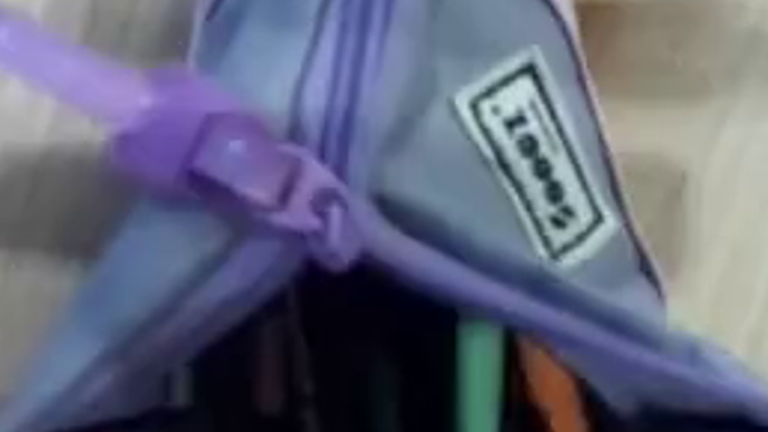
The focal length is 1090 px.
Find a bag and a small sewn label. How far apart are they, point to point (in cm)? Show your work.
Bag: pixel (373, 141), depth ≈ 16.8 cm
Small sewn label: pixel (519, 126), depth ≈ 19.3 cm
Offset in the image plane ≈ 2.6 cm
Depth offset = 19.3 - 16.8 = 2.5 cm
Distance = sqrt(offset in the image plane^2 + depth offset^2) = sqrt(2.6^2 + 2.5^2) = 3.6 cm
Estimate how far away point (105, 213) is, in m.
0.244
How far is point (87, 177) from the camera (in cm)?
24.2
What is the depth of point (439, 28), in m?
0.185
